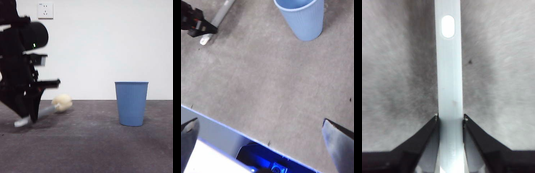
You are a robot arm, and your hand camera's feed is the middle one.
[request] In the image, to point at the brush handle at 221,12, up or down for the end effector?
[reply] Up
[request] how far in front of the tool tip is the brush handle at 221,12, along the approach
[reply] 41.6 cm
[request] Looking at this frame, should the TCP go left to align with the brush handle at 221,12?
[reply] Yes
